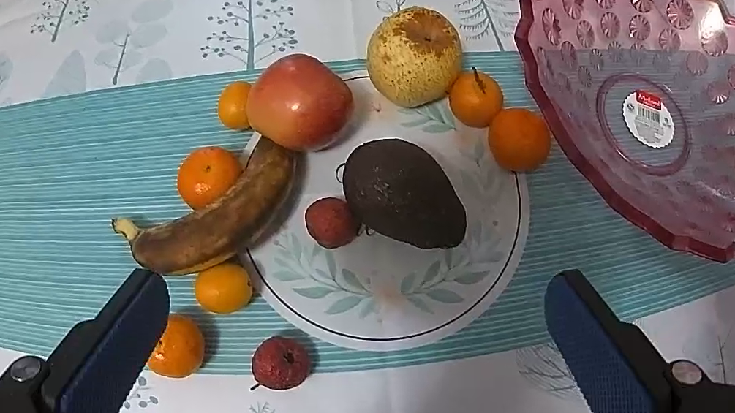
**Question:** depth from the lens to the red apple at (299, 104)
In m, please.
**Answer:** 0.277 m

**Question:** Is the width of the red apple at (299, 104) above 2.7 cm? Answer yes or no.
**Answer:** yes

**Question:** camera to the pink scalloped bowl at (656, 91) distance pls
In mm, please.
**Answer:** 331 mm

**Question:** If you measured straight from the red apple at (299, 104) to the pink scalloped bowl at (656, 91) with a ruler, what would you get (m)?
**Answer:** 0.308 m

